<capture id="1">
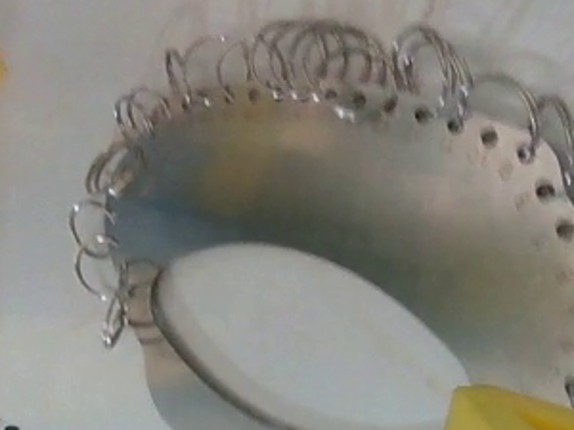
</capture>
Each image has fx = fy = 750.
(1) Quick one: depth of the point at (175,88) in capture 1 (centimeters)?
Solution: 26.3
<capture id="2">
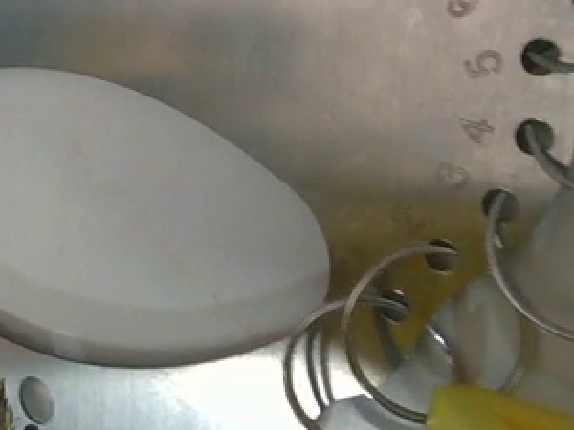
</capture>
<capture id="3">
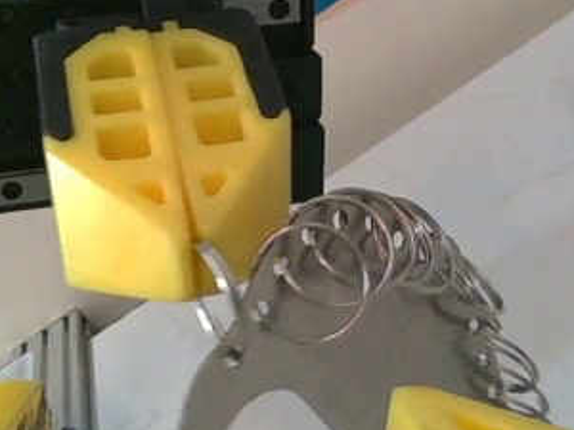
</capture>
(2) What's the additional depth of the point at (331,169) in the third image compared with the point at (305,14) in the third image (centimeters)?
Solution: 64.6
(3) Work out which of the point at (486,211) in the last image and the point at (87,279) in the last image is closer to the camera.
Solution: point at (87,279) in the last image
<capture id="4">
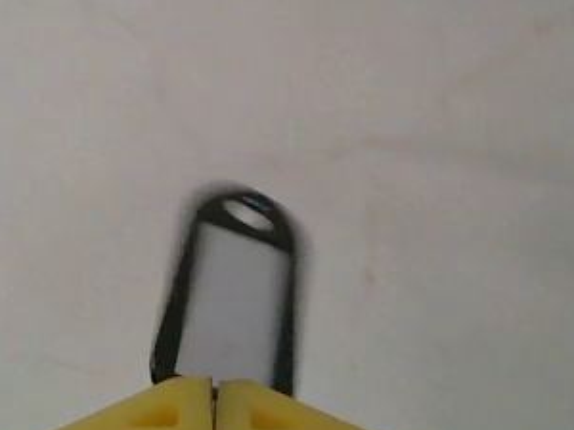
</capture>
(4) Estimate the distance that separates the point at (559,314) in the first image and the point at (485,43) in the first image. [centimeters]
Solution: 6.8
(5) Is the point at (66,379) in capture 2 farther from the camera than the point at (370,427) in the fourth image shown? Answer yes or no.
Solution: no
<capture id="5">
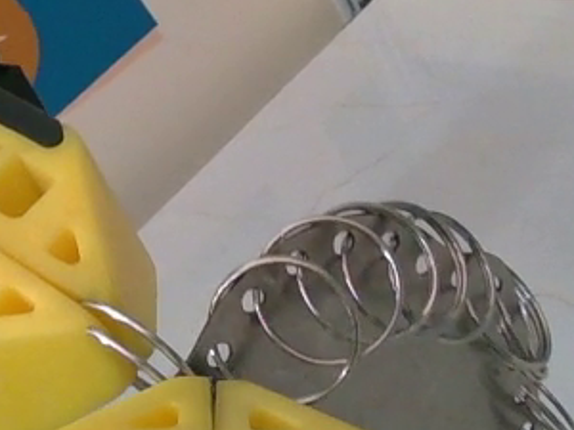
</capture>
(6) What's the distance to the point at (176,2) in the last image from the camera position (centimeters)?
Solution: 80.2
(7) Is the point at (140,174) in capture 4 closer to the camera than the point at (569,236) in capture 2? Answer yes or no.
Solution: no
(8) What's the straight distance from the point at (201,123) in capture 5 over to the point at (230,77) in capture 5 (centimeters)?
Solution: 6.4
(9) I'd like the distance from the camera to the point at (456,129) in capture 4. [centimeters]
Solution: 19.7
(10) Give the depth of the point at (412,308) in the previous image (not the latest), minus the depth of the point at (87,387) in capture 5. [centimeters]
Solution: 9.1
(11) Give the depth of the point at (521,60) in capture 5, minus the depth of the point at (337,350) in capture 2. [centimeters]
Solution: 56.0
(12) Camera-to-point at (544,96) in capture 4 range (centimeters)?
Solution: 19.1
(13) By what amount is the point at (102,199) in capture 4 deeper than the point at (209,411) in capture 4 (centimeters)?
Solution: 14.8
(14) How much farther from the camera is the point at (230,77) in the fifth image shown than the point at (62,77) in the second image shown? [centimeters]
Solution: 74.0
